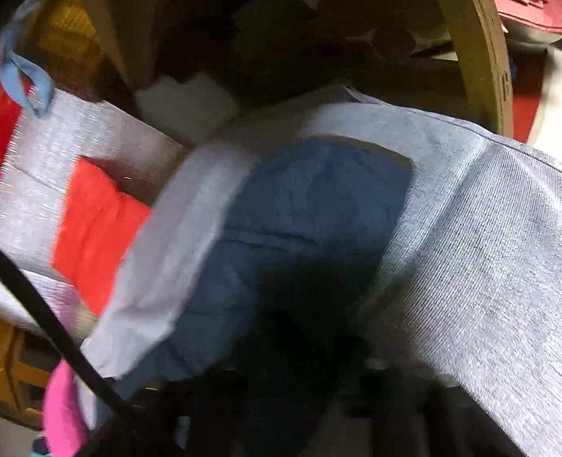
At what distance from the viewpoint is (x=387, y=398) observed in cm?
5.6

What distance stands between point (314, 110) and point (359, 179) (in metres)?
0.143

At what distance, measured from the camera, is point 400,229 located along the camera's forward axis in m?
0.120

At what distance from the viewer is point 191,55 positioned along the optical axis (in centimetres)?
63.1

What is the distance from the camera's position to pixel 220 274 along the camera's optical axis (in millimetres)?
151

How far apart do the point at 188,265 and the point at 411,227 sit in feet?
0.711

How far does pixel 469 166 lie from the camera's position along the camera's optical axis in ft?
0.362

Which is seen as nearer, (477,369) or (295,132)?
(477,369)

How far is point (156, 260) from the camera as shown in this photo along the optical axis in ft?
1.092

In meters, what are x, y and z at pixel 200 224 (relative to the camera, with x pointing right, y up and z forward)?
(-0.090, 0.006, 0.268)

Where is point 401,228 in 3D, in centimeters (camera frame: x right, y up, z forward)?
(6.3, 0.1, 12.0)

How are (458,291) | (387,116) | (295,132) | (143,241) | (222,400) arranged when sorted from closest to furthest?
(222,400) < (458,291) < (387,116) < (295,132) < (143,241)

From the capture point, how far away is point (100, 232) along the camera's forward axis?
58.2cm

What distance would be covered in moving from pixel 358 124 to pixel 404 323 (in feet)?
0.515

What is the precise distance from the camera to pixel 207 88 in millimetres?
730

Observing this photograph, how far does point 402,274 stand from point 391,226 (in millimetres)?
25

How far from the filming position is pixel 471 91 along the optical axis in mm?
178

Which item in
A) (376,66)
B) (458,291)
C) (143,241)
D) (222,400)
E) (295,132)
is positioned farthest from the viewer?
(143,241)

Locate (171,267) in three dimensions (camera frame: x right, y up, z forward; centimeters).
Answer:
(-13.4, -4.5, 28.0)

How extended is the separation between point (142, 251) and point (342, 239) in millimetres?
424

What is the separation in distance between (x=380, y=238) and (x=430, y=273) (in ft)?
0.103

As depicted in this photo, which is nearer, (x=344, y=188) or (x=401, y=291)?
(x=401, y=291)
